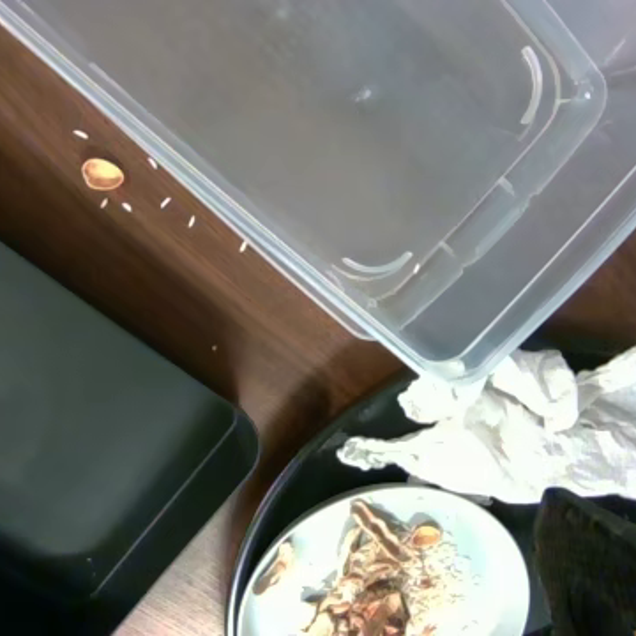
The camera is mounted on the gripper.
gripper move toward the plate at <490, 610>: right: 5.8 inches; down: 10.2 inches; forward: 7.0 inches
